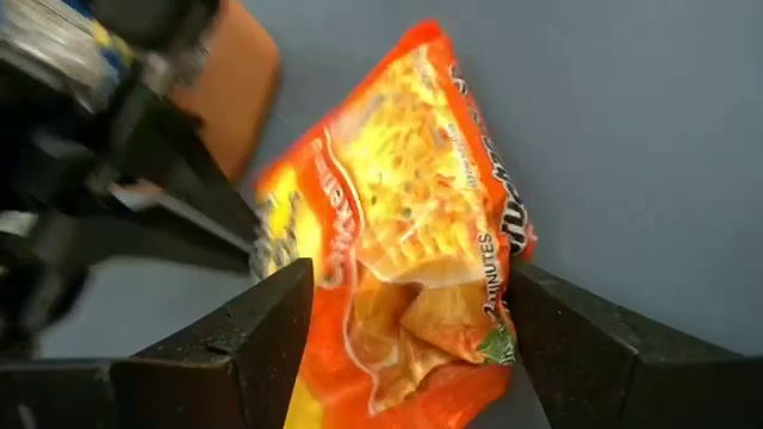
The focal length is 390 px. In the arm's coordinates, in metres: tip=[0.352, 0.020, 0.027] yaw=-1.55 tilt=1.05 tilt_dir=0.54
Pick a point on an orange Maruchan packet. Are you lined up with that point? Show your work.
Orange Maruchan packet: pixel (390, 203)
Going straight down, the gripper lands at: (416, 278)
Error right in the image ≈ -0.005 m
Error up in the image ≈ 0.024 m
Image right, in the arm's axes = (cos(yaw), sin(yaw)) = (cos(-1.55), sin(-1.55)) = (0.021, -1.000)
Image up, in the arm's axes = (-sin(yaw), cos(yaw)) = (1.000, 0.021)
Move = error right · image right + error up · image up = -0.005 · (0.021, -1.000) + 0.024 · (1.000, 0.021) = (0.024, 0.006) m
Target = tip + move = (0.352, 0.020) + (0.024, 0.006) = (0.376, 0.026) m
Distance to move = √(0.024² + 0.006²) = 0.025 m
Lined up (within 0.02 m)? 0.025 ≥ 0.02, so no
